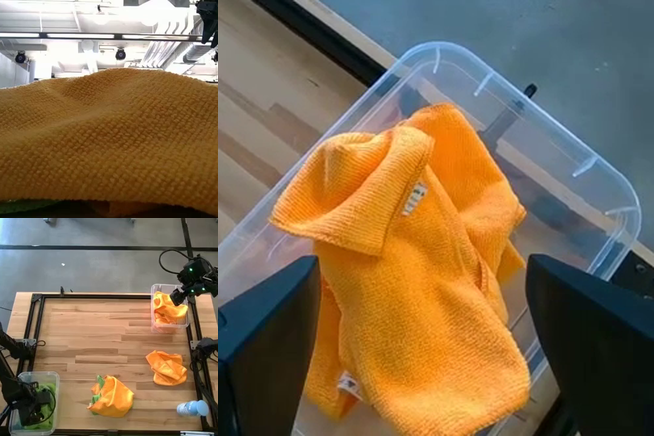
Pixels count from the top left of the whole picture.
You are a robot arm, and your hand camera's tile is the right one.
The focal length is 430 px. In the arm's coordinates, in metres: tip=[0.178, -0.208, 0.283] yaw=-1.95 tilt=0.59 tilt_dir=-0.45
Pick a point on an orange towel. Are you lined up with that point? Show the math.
Orange towel: at (407, 279)
Where the gripper would land: (394, 289)
Gap right in the image ≈ 0.009 m
Gap up in the image ≈ 0.006 m
Image right, in the arm's axes = (cos(yaw), sin(yaw)) = (cos(-1.95), sin(-1.95)) = (-0.370, -0.929)
Image up, in the arm's axes = (-sin(yaw), cos(yaw)) = (0.929, -0.370)
Move = gap right * image right + gap up * image up = 0.009 * (-0.370, -0.929) + 0.006 * (0.929, -0.370) = (0.002, -0.011) m
New position = tip + move = (0.178, -0.208) + (0.002, -0.011) = (0.180, -0.219) m
Distance to move = sqrt(0.002^2 + (-0.011)^2) = 0.011 m
Lined up (within 0.02 m)? 0.011 < 0.02, so yes
